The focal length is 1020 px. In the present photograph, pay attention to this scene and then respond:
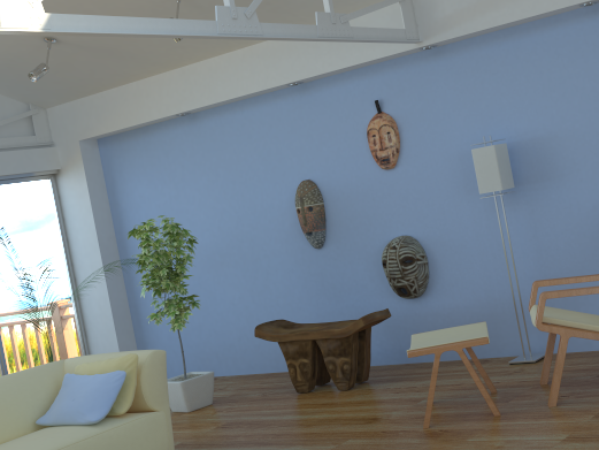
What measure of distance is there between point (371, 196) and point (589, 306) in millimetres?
1828

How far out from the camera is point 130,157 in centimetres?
905

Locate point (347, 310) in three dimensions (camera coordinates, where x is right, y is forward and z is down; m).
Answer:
(0.37, 7.79, 0.65)

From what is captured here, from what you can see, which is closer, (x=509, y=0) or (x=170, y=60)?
(x=509, y=0)

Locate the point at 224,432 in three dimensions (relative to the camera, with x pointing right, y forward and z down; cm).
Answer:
(-46, 646, 129)

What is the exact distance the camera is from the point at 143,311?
9220 millimetres

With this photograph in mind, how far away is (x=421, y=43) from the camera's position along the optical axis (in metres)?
6.84

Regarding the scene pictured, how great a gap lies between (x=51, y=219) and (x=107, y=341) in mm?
1194

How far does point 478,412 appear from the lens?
556 cm

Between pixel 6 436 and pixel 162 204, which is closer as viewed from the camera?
pixel 6 436

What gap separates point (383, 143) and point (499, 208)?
3.30 ft

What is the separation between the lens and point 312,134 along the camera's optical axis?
7778 millimetres

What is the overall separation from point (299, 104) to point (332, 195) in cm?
75

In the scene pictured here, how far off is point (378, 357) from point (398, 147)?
1598 millimetres

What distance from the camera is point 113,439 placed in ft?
18.1

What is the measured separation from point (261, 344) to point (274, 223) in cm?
102

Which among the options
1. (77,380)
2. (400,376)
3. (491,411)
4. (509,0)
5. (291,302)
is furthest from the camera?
(291,302)

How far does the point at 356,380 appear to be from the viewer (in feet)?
23.3

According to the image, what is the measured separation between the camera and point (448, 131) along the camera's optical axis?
277 inches

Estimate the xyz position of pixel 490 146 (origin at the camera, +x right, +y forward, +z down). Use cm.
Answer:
(124, 656, -51)

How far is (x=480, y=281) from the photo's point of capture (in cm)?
703

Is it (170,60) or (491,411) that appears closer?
(491,411)

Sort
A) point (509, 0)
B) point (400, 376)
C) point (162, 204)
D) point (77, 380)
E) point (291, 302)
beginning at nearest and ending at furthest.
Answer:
point (77, 380) → point (509, 0) → point (400, 376) → point (291, 302) → point (162, 204)
